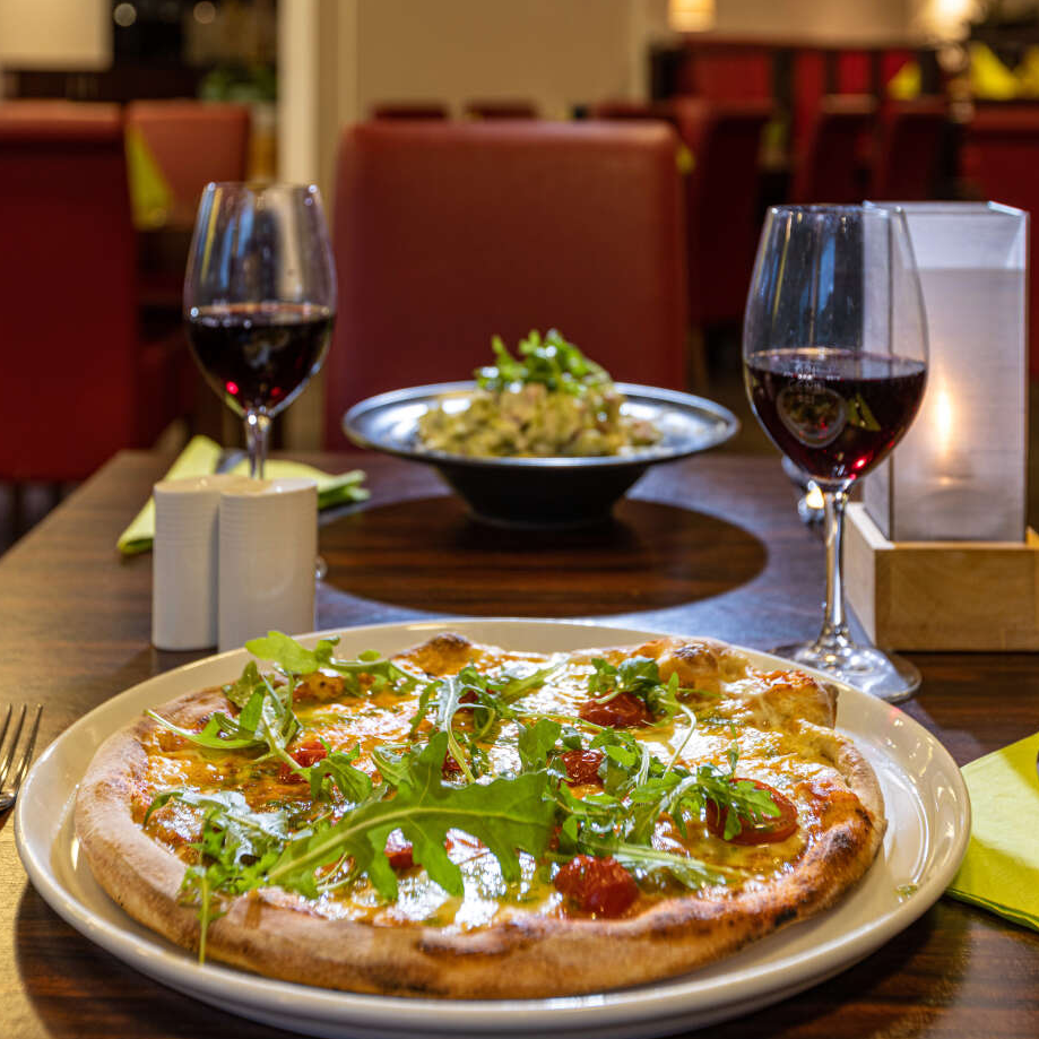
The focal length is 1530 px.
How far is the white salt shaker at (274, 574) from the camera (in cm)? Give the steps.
Opposite edges: (244, 479), (244, 644)
Physical size ≈ 9.2 cm
Apparent size = 644 - 479 = 165 px
Depth = focal length · physical size / apparent size = 1530 · 9.2 / 165 = 85.3 cm
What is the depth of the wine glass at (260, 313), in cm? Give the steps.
Opposite edges: (260, 184), (260, 479)
Physical size ≈ 21.1 cm
Apparent size = 479 - 184 = 295 px
Depth = focal length · physical size / apparent size = 1530 · 21.1 / 295 = 109.4 cm
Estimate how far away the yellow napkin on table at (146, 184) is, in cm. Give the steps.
Opposite edges: (133, 126), (143, 229)
Physical size ≈ 27.9 cm
Apparent size = √((143 - 133)² + (229 - 126)²) = 103 px
Depth = focal length · physical size / apparent size = 1530 · 27.9 / 103 = 414.4 cm
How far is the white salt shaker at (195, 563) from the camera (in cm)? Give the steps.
Opposite edges: (192, 478), (189, 650)
Physical size ≈ 9.9 cm
Apparent size = √((192 - 189)² + (650 - 478)²) = 172 px
Depth = focal length · physical size / apparent size = 1530 · 9.9 / 172 = 88.1 cm
